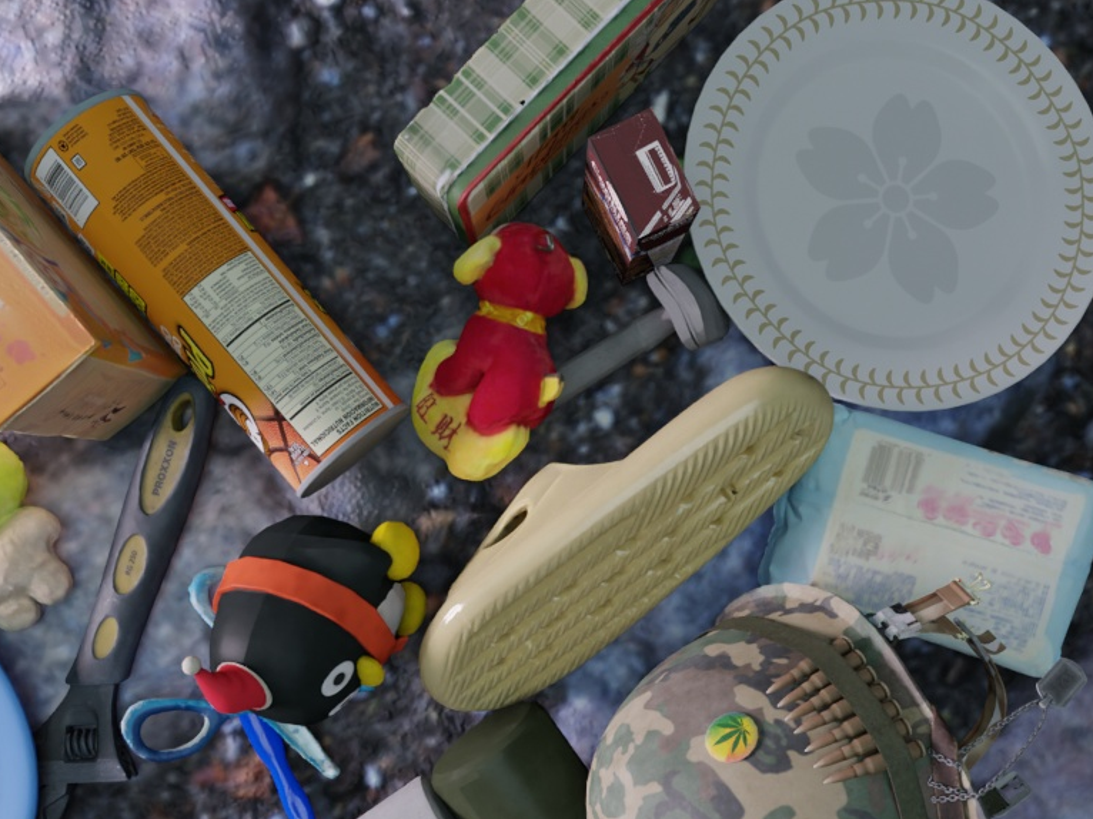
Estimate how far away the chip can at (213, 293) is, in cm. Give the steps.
Edge pixels: (66, 115), (360, 458)
Real size across the view: about 23.7 cm
Size in pixels = sqrt((360 - 66)^2 + (458 - 115)^2) = 452 px
Focal length: about 1310 px
Depth = focal length * real size / size in pixels = 1310 * 23.7 / 452 = 68.7 cm
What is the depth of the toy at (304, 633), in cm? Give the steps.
Edge pixels: (210, 618), (424, 616)
Real size across the view: about 11.0 cm
Size in pixels = sqrt((424 - 210)^2 + (618 - 616)^2) = 214 px
Depth = focal length * real size / size in pixels = 1310 * 11.0 / 214 = 67.3 cm
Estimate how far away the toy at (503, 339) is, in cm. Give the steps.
Edge pixels: (542, 227), (458, 477)
Real size across the view: about 13.7 cm
Size in pixels = sqrt((542 - 458)^2 + (477 - 227)^2) = 264 px
Depth = focal length * real size / size in pixels = 1310 * 13.7 / 264 = 68.0 cm
